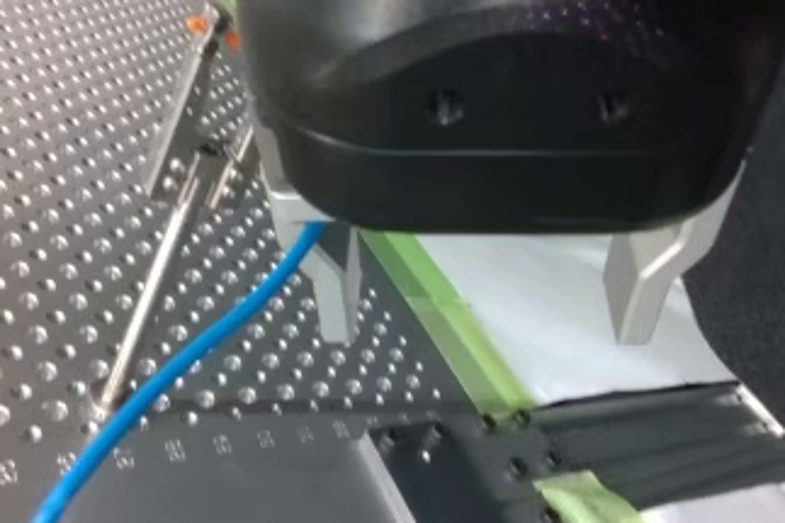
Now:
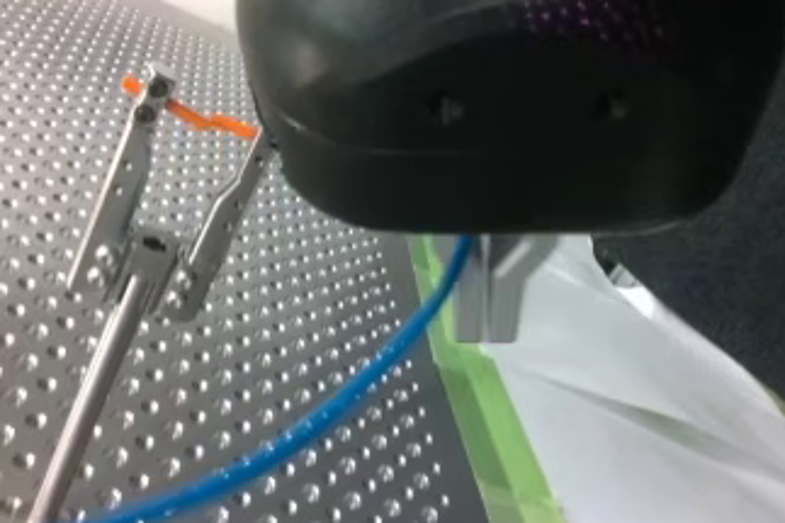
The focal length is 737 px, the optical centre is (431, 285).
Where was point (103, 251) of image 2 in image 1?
[176, 163]
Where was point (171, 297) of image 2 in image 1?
[226, 191]
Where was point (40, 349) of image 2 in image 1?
[22, 256]
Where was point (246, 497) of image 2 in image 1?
[246, 344]
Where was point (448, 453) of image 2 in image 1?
[377, 280]
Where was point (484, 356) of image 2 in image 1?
hidden
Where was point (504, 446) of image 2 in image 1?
[415, 266]
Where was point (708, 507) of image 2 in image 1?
[566, 283]
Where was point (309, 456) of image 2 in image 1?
[277, 302]
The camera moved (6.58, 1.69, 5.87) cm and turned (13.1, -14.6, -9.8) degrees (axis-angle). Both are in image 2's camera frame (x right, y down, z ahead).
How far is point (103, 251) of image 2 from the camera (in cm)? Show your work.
Same point in image 1: (176, 163)
Lens distortion: small
With the camera's turn undone = (176, 163) rotated by (-13.1, 14.6, 9.8) degrees = (384, 311)
Parallax in x = 384 − 103 = 281 px
Pixels from centre = 384 − 431 = -47 px
Depth = (focal length × move right − pixels from centre × move ahead) ÷ parallax = (737 × 6.58 − (-47) × 5.87) ÷ 281 = (4849.46 − (-275.89)) ÷ 281 = 5125.35 ÷ 281 = 18.2 cm
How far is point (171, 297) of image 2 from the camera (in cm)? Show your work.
Same point in image 1: (226, 191)
Lens distortion: small
With the camera's turn undone = (226, 191) rotated by (-13.1, 14.6, 9.8) degrees = (423, 344)
Parallax in x = 423 − 171 = 252 px
Pixels from centre = 423 − 431 = -8 px
Depth = (focal length × move right − pixels from centre × move ahead) ÷ parallax = (737 × 6.58 − (-8) × 5.87) ÷ 252 = (4849.46 − (-46.96)) ÷ 252 = 4896.42 ÷ 252 = 19.4 cm
